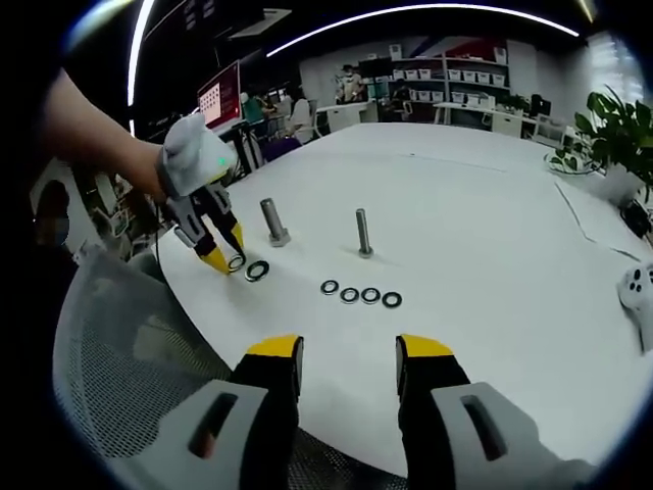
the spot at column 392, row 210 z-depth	12.6 inches.
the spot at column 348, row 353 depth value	6.5 inches.
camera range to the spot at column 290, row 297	8.8 inches.
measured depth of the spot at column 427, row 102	153.8 inches.
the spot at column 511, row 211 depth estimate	10.5 inches.
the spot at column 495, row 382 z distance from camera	4.3 inches.
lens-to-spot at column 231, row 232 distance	10.7 inches.
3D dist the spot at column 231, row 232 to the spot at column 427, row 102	209.8 inches.
